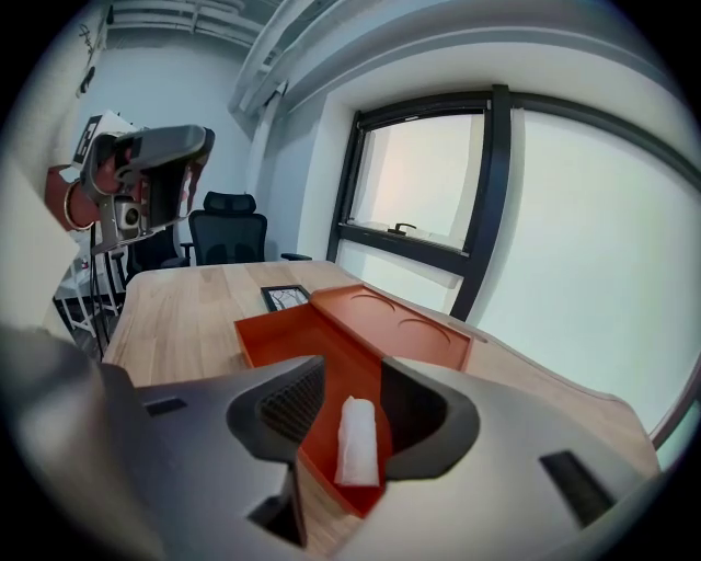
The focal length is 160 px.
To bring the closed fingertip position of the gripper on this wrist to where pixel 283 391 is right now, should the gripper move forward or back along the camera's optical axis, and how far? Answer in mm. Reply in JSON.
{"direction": "back", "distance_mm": 44}

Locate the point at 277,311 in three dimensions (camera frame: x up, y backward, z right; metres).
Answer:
(-0.050, -0.231, -0.110)

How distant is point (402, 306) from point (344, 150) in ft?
3.74

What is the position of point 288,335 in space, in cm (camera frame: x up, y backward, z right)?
(-9.5, -25.3, -10.4)

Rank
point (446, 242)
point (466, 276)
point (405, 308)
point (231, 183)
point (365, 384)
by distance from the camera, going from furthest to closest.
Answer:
1. point (231, 183)
2. point (446, 242)
3. point (466, 276)
4. point (405, 308)
5. point (365, 384)

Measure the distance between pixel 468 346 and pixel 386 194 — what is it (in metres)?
0.95

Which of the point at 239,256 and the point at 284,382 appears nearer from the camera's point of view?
the point at 284,382

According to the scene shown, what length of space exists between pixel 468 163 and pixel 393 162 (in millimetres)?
427

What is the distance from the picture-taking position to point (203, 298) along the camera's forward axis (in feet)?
0.97

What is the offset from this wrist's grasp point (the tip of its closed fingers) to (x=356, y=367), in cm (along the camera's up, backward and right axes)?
(-7.7, -11.6, 1.3)

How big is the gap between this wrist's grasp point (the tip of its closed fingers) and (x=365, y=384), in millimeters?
130

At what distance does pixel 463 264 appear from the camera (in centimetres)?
63.6

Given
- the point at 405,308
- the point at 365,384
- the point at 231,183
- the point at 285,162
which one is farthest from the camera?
the point at 231,183

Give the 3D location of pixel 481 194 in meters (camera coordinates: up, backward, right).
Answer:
(0.338, -0.528, 0.522)

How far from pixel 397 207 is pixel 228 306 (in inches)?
36.30

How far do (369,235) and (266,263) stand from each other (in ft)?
2.08

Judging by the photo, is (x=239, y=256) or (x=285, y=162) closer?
(x=239, y=256)

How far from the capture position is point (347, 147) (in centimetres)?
95.8

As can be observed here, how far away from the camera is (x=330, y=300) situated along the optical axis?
11.15 inches

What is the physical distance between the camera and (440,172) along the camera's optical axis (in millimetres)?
694

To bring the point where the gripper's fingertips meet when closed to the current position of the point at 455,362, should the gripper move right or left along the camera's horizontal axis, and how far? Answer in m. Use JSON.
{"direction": "right", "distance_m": 0.138}

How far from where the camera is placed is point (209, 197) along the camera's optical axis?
789mm

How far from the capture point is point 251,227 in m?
0.99

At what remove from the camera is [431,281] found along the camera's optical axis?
31.85 inches

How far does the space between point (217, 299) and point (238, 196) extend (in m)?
1.00

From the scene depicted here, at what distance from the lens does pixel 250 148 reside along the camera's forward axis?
1.27 meters

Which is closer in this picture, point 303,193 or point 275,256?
point 303,193
